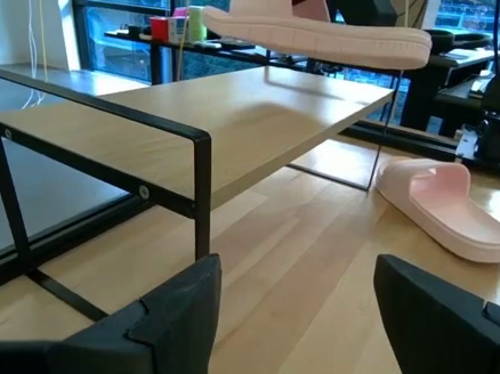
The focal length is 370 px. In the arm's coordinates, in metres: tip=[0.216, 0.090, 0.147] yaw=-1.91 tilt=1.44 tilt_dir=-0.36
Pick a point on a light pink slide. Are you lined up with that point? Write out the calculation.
Light pink slide: pixel (259, 22)
Going straight down, the gripper lands: below the image
Error right in the image ≈ -0.022 m
Error up in the image ≈ 0.334 m
Image right, in the arm's axes = (cos(yaw), sin(yaw)) = (cos(-1.91), sin(-1.91)) = (-0.333, -0.943)
Image up, in the arm's axes = (-sin(yaw), cos(yaw)) = (0.943, -0.333)
Move = error right × image right + error up × image up = -0.022 × (-0.333, -0.943) + 0.334 × (0.943, -0.333) = (0.322, -0.090) m
Target = tip + move = (0.216, 0.090) + (0.322, -0.090) = (0.538, 0.000) m
Distance to move = √(0.322² + (-0.090)²) = 0.334 m
Lined up (within 0.02 m)? 0.334 ≥ 0.02, so no
